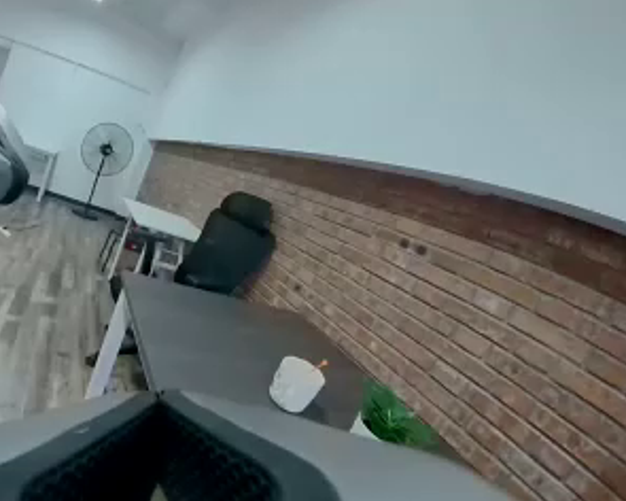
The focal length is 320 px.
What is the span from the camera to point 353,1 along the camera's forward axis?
4.618ft

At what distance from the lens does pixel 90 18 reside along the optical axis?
9.046 feet

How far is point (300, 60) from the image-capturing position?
5.339 ft

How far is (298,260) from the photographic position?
4.920 ft

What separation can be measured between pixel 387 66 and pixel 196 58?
2.693 meters

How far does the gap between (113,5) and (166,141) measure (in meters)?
1.974

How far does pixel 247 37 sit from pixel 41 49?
111.13 inches

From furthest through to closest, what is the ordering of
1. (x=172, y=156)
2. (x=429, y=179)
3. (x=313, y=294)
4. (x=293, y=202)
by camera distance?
1. (x=172, y=156)
2. (x=293, y=202)
3. (x=313, y=294)
4. (x=429, y=179)

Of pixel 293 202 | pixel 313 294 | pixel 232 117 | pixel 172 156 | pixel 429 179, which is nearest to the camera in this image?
pixel 429 179

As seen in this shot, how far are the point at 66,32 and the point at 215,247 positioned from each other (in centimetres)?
365.4

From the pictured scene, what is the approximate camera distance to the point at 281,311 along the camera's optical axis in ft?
4.348

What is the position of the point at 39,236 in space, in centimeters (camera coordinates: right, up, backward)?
(-238.0, 11.3, -213.7)

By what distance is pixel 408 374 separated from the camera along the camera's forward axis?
1.043 m

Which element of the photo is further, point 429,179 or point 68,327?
point 68,327

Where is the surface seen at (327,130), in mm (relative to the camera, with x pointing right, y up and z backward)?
(82, 500, -1376)

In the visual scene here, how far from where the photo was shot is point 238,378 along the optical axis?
26.94 inches

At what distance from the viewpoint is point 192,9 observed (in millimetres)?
2893

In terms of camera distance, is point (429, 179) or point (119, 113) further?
point (119, 113)

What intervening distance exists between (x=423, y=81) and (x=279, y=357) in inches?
39.47

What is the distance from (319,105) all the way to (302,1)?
88.6 cm

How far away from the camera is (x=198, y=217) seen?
2.309m

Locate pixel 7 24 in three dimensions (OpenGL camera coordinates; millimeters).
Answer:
(-3329, 2875, -2129)
